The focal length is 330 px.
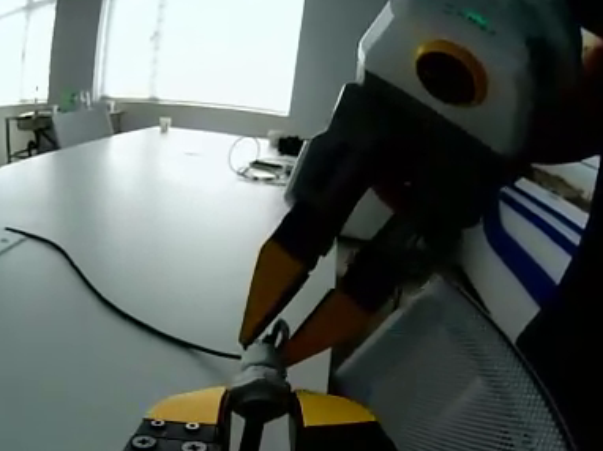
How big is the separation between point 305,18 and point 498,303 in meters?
2.339

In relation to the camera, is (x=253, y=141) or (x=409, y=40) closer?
(x=409, y=40)

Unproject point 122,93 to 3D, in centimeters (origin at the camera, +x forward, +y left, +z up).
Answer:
(251.0, 155.5, 120.9)

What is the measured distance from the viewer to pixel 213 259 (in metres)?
0.551

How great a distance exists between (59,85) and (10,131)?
2.648ft

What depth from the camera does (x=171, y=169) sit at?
40.85 inches

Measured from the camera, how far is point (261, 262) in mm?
143

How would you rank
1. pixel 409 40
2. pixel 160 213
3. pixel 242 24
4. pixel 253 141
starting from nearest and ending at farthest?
pixel 409 40, pixel 160 213, pixel 253 141, pixel 242 24

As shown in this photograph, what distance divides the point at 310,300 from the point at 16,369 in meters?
0.406

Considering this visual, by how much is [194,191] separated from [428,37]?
836 mm

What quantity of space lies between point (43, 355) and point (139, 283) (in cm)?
19.1

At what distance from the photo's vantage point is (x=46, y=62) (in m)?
2.414

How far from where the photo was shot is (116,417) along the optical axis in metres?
0.237

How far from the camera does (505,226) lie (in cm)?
186.2

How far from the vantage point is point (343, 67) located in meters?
2.199

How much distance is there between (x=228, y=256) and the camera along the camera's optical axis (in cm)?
56.9

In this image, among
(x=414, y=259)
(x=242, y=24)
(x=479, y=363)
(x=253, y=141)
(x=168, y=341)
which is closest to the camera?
(x=414, y=259)

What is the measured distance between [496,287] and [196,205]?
1.971 meters

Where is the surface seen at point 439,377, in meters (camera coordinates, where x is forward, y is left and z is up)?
(0.241, -0.119, -0.123)

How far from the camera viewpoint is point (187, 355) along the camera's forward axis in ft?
1.110

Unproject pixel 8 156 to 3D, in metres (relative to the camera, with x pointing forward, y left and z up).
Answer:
(2.403, 2.959, 0.773)

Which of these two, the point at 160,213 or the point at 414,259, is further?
the point at 160,213

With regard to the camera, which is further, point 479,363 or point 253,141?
point 253,141
